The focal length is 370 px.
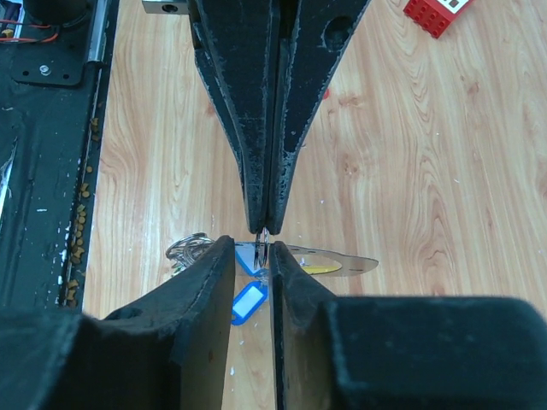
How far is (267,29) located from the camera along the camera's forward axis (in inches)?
3.50

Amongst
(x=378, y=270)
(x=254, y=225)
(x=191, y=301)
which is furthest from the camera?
(x=378, y=270)

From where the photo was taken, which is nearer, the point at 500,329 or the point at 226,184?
the point at 500,329

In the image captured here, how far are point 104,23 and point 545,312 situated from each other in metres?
0.60

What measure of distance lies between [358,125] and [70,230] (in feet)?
1.10

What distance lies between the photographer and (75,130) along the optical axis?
1.246 feet

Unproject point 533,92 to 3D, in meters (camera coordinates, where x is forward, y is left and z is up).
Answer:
(0.515, -0.363, 0.157)

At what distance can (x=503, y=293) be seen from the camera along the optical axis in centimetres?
41.2

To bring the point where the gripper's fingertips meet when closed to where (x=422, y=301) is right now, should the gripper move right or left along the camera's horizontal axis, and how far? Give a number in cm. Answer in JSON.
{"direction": "right", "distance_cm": 2.3}

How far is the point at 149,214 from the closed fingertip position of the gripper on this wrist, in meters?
0.25

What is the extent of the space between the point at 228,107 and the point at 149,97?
339mm

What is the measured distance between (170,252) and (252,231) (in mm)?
239

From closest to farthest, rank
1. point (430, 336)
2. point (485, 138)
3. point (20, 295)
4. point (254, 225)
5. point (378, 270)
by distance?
point (430, 336)
point (254, 225)
point (20, 295)
point (378, 270)
point (485, 138)

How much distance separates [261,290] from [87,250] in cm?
17.4

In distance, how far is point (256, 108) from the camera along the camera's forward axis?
10.5 cm

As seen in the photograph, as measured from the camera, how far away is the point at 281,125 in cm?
11.0

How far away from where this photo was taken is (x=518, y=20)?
55.5cm

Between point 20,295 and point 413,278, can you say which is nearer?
point 20,295

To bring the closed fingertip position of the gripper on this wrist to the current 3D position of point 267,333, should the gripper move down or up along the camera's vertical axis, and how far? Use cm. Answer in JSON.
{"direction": "down", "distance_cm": 10.7}

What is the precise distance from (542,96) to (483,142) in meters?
0.14

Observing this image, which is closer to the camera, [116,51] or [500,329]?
[500,329]

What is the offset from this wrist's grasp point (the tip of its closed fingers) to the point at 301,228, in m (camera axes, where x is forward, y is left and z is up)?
(0.243, -0.039, -0.008)

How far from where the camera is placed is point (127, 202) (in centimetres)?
36.7

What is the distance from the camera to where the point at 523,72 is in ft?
1.72

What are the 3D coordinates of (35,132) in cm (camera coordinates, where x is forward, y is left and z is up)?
(36.9, 24.6, 7.4)

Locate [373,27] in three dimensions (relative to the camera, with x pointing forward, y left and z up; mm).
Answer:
(498, -135, 241)

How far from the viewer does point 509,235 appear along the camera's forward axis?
43.7 cm
